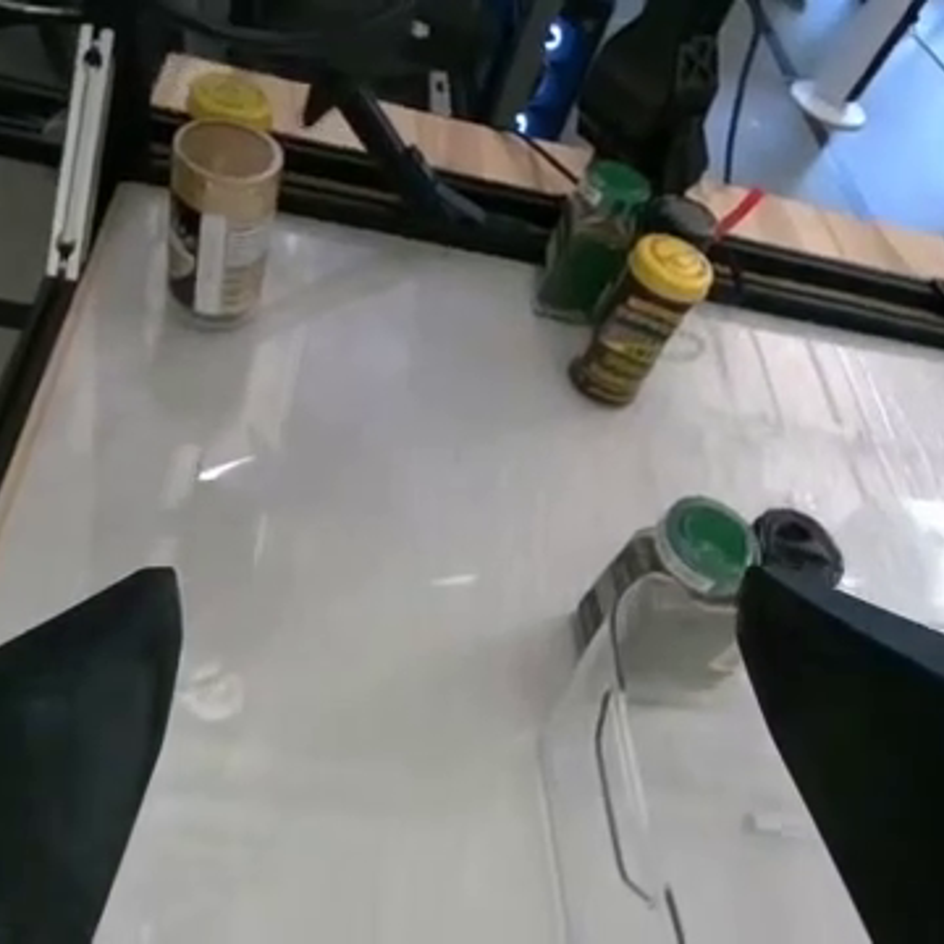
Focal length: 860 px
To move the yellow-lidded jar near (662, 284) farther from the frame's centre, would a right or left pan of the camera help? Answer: left
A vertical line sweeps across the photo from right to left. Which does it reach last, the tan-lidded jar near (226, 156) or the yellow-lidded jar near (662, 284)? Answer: the tan-lidded jar
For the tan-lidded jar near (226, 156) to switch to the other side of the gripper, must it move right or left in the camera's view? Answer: right
